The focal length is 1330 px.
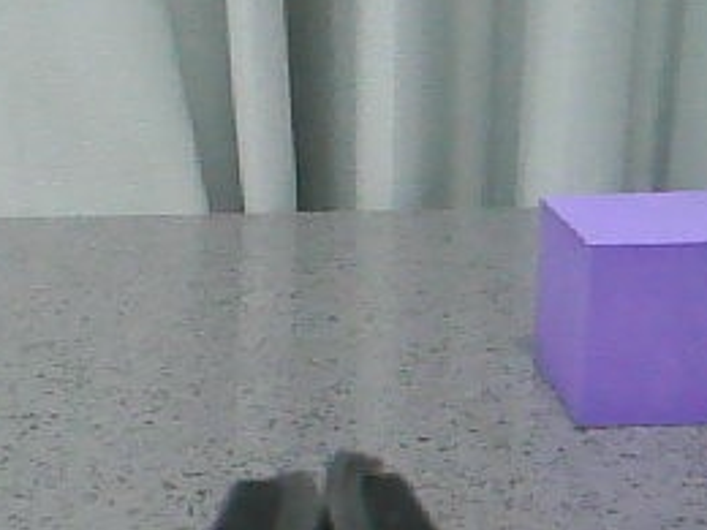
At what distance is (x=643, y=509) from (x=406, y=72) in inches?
13.38

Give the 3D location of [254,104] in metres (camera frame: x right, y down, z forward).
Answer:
(-0.049, -0.079, 0.653)

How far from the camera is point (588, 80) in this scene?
665 millimetres

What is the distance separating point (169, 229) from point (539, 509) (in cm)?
31.9

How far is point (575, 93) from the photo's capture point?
666 mm

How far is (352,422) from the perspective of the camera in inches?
16.56

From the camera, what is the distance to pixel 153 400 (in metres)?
0.44

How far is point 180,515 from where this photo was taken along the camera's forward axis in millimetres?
362

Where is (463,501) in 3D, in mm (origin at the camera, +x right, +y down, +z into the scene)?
(30, 65, 369)

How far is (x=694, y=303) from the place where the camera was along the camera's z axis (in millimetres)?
406

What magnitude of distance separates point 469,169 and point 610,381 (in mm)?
303

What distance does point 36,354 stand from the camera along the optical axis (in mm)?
479

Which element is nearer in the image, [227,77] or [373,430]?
[373,430]

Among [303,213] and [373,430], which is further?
[303,213]

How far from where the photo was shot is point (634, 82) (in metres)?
0.69

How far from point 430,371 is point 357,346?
0.117 ft

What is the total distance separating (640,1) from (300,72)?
17.4 centimetres

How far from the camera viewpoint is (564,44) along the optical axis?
660mm

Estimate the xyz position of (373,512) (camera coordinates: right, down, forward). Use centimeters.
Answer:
(0.2, 2.0, 11.0)

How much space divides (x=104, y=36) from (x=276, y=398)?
0.27m
